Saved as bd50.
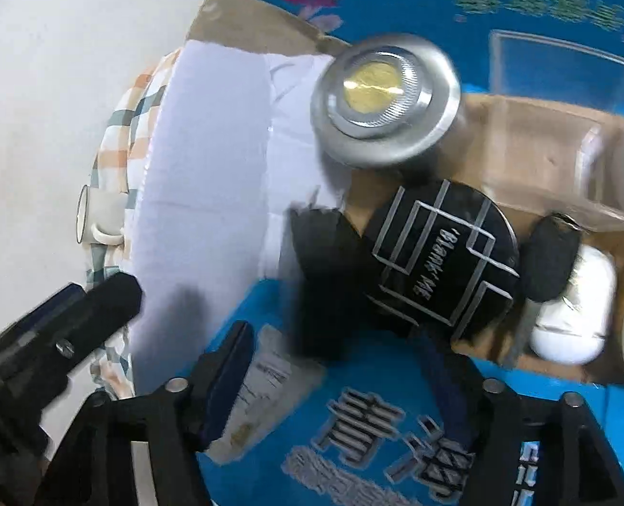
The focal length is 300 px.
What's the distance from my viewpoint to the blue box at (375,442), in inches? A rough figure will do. 4 inches
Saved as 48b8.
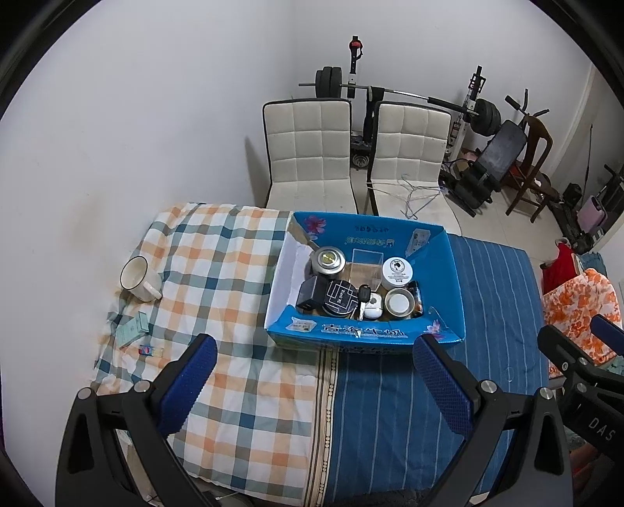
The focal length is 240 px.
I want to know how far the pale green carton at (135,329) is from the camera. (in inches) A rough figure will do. 18 inches
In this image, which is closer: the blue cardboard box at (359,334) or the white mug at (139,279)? the blue cardboard box
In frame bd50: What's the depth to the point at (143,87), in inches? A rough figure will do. 15 inches
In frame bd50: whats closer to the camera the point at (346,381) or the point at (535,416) the point at (535,416)
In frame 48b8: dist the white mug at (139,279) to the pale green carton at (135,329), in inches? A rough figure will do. 5 inches
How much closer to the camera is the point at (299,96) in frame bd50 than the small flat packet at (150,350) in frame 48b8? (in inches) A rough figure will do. 12 inches
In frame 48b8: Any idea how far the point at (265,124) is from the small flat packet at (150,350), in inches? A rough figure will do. 39 inches
